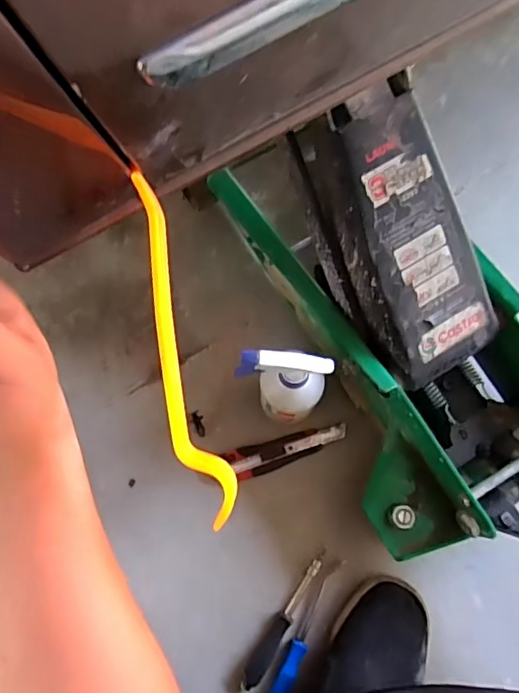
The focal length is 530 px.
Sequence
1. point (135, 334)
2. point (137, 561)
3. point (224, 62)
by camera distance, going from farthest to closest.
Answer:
point (135, 334), point (137, 561), point (224, 62)

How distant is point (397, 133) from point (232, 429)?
40.8 centimetres

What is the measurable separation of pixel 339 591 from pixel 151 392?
35.1 centimetres

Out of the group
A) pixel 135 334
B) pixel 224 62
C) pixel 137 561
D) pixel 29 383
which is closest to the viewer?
pixel 224 62

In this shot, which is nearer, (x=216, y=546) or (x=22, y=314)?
(x=22, y=314)

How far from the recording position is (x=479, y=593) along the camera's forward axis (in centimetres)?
64.3

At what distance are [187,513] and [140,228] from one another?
1.331ft

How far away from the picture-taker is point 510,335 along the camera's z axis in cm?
60.5

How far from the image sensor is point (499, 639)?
0.623m

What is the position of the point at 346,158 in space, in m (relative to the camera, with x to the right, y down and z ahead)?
(0.080, -0.173, 0.488)

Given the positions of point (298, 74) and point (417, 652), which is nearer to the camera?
point (298, 74)

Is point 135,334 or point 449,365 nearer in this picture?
point 449,365

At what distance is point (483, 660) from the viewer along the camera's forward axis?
2.021ft

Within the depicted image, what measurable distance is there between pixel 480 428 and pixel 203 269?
42.4cm

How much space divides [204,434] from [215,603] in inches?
8.17

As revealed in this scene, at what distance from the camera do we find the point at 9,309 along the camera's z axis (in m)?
0.324

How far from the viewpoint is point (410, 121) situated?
1.612 ft

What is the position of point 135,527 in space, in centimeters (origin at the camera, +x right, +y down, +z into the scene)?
(-15.7, 23.0, 66.9)

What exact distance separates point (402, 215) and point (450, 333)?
0.143 metres

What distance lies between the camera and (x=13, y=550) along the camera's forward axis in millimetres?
315

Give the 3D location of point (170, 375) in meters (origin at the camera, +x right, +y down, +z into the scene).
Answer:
(-0.047, 0.015, 0.278)

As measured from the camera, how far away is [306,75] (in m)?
0.286

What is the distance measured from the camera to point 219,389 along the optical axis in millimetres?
732
